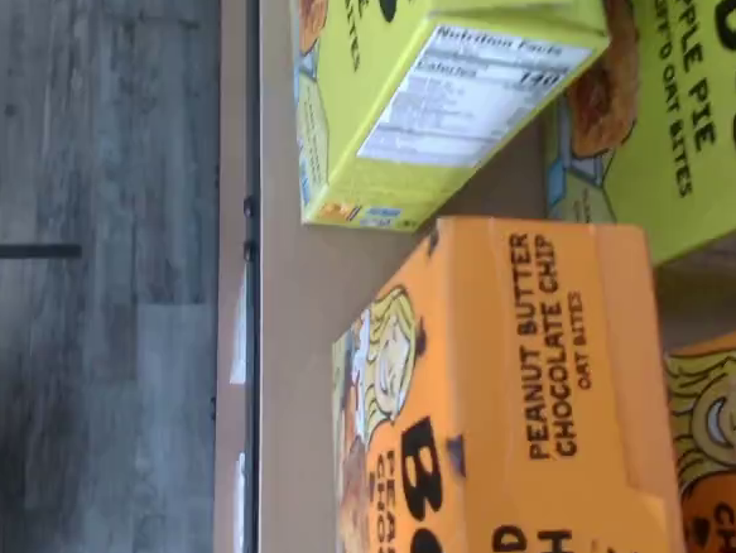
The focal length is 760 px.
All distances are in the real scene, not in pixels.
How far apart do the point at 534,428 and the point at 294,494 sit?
0.151 m

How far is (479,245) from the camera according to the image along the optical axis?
0.155 m

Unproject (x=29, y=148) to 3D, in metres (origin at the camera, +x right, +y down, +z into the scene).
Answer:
(-0.444, -0.168, 1.025)

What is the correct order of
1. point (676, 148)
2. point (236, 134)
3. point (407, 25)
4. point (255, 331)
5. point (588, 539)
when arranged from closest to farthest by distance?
point (588, 539) < point (407, 25) < point (676, 148) < point (255, 331) < point (236, 134)

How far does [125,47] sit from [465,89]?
39.24 inches

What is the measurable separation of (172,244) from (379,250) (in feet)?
2.490

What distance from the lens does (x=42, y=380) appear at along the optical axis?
946 millimetres

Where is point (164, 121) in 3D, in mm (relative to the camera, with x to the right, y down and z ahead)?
(-279, -212, 1067)

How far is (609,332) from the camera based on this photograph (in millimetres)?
154

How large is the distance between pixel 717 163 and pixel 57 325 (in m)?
0.895

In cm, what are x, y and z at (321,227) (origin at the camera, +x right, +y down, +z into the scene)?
(-1.9, -2.0, 30.6)

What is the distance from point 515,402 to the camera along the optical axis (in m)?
0.147

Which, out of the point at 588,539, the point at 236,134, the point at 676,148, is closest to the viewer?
the point at 588,539

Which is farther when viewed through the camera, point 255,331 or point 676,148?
point 255,331

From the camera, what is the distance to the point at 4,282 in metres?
0.971

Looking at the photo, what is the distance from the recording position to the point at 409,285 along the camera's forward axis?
0.588 feet

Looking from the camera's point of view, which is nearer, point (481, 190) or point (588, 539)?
point (588, 539)

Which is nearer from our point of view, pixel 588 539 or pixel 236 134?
pixel 588 539

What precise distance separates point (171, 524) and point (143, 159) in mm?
477

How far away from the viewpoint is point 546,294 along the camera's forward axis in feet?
0.506

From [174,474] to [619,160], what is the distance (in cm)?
79.2

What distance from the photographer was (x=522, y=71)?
0.630ft

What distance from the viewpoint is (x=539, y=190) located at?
0.333 meters
